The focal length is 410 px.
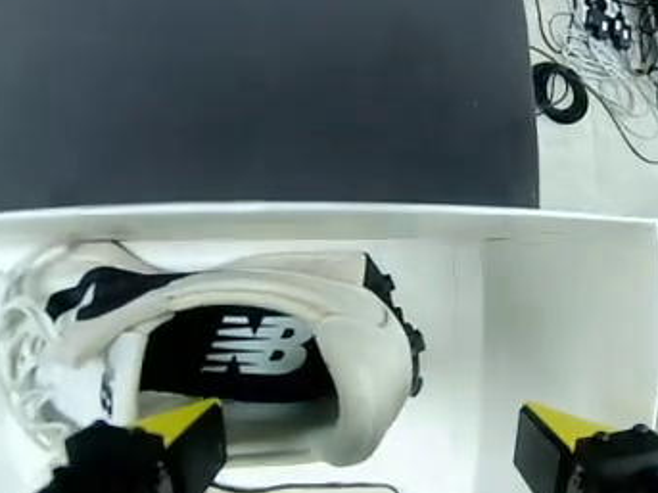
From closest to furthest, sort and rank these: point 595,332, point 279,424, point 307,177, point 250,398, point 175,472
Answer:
point 175,472, point 595,332, point 279,424, point 250,398, point 307,177

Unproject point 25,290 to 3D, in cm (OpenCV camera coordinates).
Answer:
(-16.9, 2.1, 17.7)

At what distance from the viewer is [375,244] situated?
0.225 metres

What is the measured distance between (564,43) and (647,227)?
1.276 m

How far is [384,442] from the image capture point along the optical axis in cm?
22.0

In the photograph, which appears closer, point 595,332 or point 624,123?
point 595,332

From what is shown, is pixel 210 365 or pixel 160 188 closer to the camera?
pixel 210 365

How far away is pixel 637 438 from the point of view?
0.190 feet

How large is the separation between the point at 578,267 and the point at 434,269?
10.1cm

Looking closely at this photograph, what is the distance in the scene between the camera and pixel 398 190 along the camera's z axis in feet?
0.756

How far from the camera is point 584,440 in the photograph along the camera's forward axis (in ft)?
0.214

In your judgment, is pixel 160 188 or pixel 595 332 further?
pixel 160 188

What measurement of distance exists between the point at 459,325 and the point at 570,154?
3.373ft

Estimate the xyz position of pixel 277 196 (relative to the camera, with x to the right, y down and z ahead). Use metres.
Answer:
(-0.030, -0.029, 0.233)

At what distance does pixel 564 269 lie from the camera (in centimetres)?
13.6

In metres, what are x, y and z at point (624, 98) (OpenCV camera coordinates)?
(0.928, -0.494, 0.978)

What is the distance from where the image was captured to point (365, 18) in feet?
0.769

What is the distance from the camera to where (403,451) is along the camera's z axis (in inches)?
8.65

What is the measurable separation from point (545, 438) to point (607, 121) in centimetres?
128.0

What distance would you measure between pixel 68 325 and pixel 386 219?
0.139 m

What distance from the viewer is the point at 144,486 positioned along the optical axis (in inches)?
2.48

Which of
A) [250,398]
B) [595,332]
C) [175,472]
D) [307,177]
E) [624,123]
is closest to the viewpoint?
[175,472]
